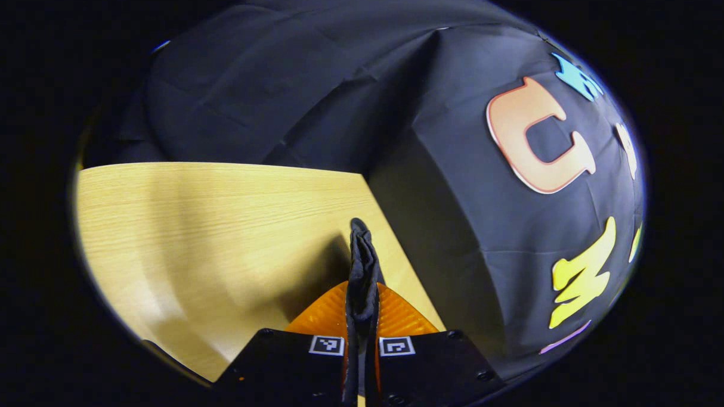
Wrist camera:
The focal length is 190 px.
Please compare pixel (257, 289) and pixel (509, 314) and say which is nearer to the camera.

Pixel (257, 289).

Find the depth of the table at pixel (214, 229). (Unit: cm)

About 14.4 cm.

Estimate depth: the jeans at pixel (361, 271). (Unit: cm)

About 15.0 cm.

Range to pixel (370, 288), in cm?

About 12.4 cm.

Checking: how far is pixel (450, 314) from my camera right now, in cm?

About 37.5 cm.

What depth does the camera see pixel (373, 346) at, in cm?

About 6.3 cm.

